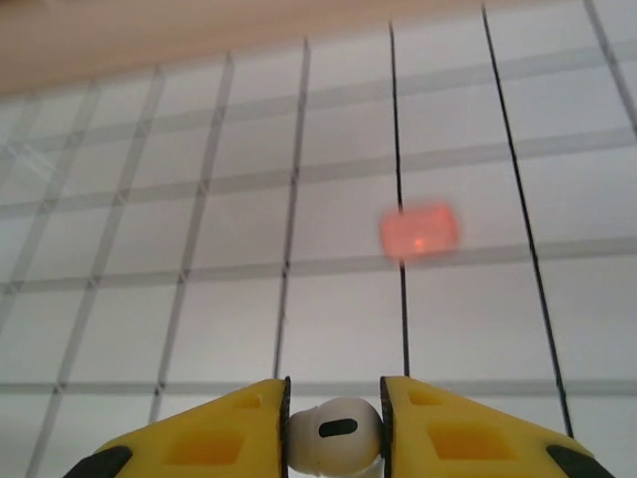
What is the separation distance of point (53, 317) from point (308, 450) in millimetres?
422

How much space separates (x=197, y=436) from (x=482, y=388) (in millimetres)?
267

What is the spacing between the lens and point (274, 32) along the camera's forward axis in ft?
1.80

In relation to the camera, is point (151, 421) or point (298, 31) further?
point (298, 31)

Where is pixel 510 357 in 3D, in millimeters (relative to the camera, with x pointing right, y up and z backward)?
(133, -82, -297)

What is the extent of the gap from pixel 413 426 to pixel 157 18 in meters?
0.61

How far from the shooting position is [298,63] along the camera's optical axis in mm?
508

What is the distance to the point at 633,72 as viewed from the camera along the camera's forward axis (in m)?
0.38

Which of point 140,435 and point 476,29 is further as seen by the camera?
point 476,29

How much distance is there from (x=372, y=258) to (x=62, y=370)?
0.29 m

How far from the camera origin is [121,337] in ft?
1.27

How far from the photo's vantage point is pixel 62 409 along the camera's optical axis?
0.37 metres

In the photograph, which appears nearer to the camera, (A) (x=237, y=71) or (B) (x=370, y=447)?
(B) (x=370, y=447)

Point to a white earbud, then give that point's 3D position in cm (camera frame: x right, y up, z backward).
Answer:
[327, 439], at (0.2, -3.9, -8.4)

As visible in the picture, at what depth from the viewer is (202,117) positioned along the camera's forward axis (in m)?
0.51

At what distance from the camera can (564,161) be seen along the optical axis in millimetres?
358

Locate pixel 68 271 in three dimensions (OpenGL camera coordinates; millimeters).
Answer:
(-253, -33, -444)

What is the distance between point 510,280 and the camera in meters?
0.32
